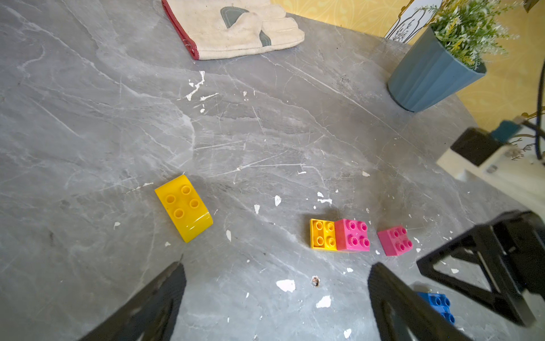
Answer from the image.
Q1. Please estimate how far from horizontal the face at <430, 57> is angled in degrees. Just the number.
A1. 80

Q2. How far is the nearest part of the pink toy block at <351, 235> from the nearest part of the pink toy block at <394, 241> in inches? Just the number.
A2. 2.1

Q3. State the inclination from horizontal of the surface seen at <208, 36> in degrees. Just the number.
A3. 6

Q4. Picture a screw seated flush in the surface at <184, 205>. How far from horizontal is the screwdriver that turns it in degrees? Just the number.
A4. 84

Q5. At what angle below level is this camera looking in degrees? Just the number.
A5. 59

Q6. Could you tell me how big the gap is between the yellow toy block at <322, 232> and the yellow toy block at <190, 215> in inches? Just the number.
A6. 4.5

